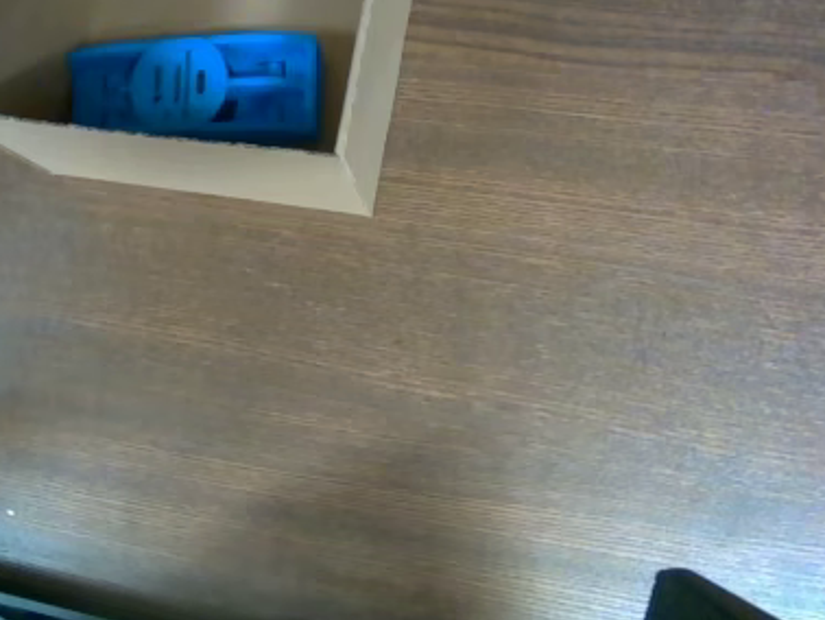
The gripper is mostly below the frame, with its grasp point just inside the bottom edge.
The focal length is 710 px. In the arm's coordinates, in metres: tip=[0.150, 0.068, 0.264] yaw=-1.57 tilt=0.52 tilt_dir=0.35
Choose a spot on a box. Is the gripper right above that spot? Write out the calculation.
Box: at (46, 1)
Going straight down, the gripper lands at: (415, 435)
Gap right in the picture ≈ -0.191 m
Gap up in the picture ≈ 0.228 m
Picture right, in the arm's axes = (cos(yaw), sin(yaw)) = (cos(-1.57), sin(-1.57)) = (0.001, -1.000)
Picture up, in the arm's axes = (-sin(yaw), cos(yaw)) = (1.000, 0.001)
Move = gap right * picture right + gap up * picture up = -0.191 * (0.001, -1.000) + 0.228 * (1.000, 0.001) = (0.228, 0.191) m
Goal = tip + move = (0.150, 0.068) + (0.228, 0.191) = (0.378, 0.259) m
Length of the move = sqrt(0.228^2 + 0.191^2) = 0.297 m
Lined up (within 0.02 m)? 0.297 >= 0.02, so no
